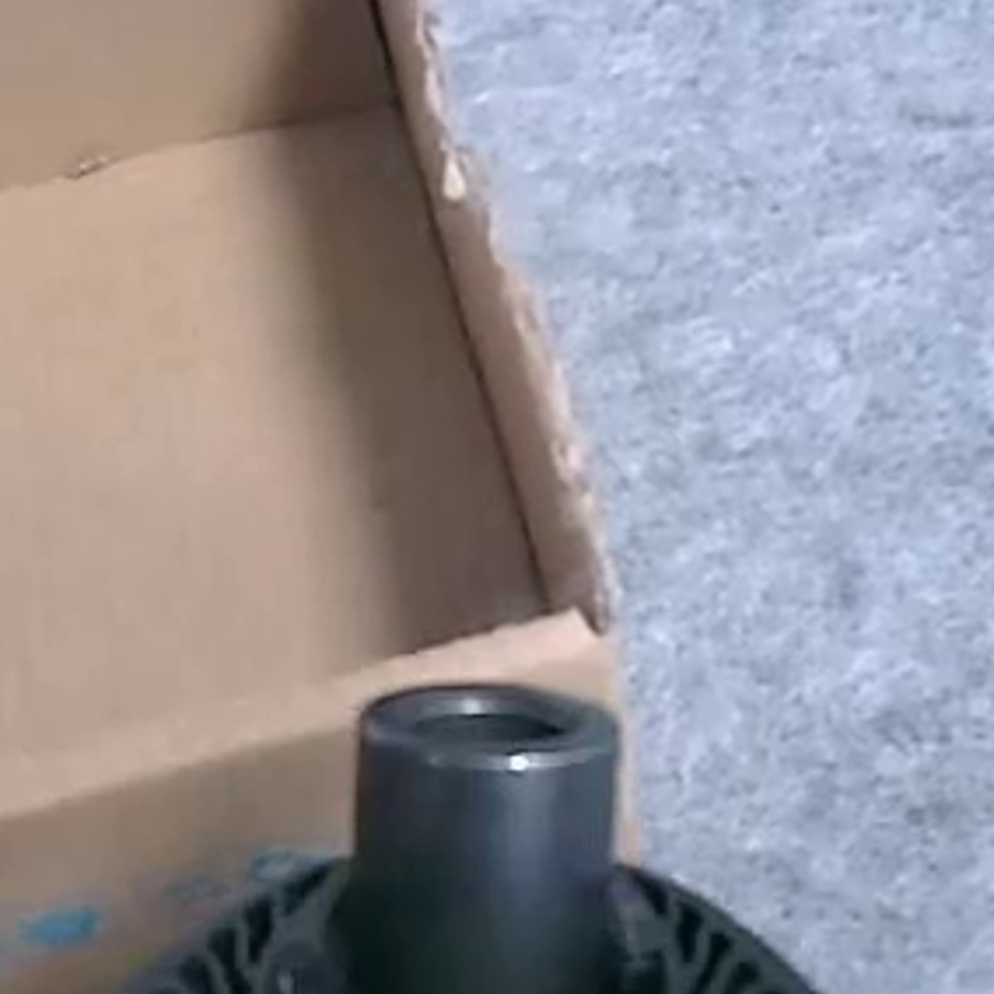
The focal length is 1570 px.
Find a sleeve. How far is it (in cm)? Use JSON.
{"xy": [477, 813], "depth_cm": 11.0}
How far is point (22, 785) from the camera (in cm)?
14.2
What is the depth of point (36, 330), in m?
0.243
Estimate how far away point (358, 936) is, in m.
0.116
